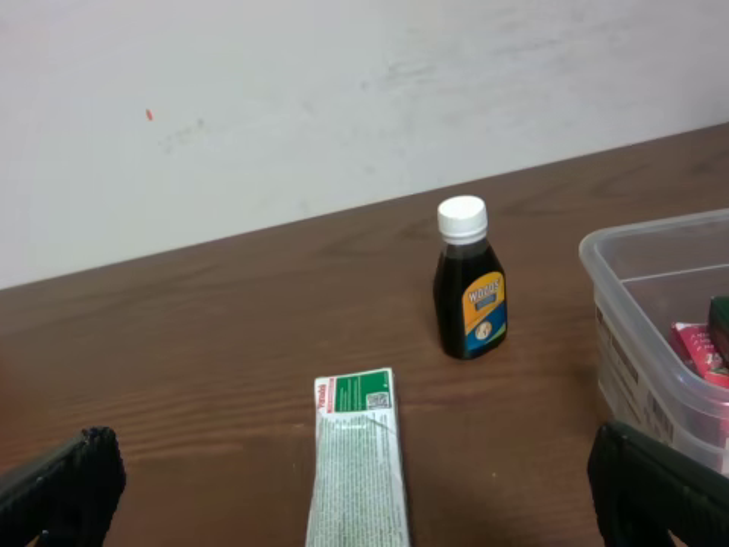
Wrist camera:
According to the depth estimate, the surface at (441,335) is 35.6 cm from the camera.
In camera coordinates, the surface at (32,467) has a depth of 7.2 cm.
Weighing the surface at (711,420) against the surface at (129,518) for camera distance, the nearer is the surface at (711,420).
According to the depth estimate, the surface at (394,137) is 58.0 cm from the camera.
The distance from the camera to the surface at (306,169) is 59.1 cm.
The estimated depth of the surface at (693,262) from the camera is 28.0 cm.
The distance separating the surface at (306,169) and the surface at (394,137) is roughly 11.1 cm.
